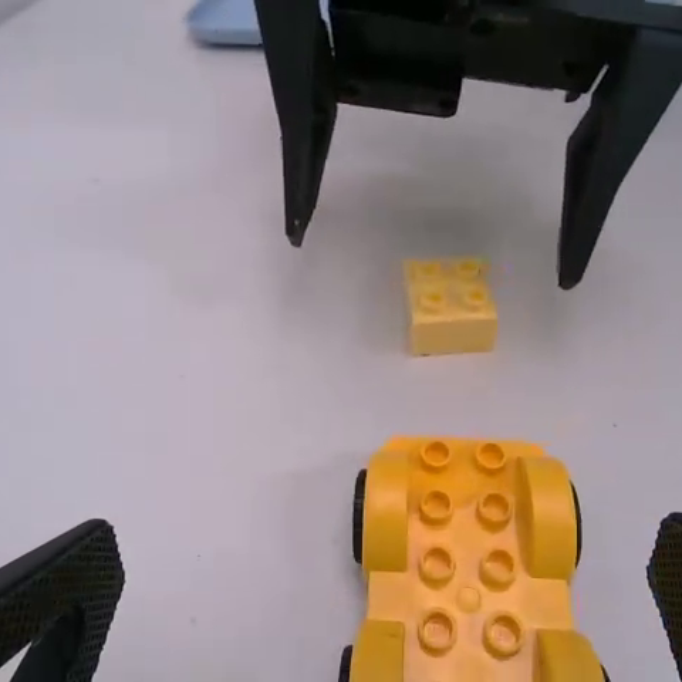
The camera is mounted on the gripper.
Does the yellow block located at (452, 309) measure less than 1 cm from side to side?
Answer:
No
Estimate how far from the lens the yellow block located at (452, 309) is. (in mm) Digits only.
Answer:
207
